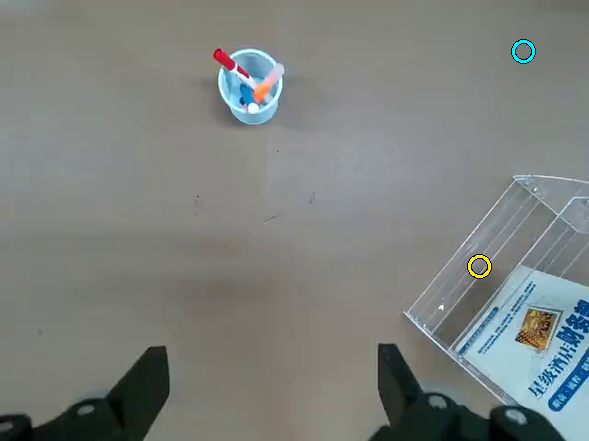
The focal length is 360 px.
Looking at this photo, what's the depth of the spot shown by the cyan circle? 60.3 centimeters
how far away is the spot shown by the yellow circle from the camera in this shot 63.1 centimeters
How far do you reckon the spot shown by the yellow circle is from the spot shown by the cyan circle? 37.7 centimeters
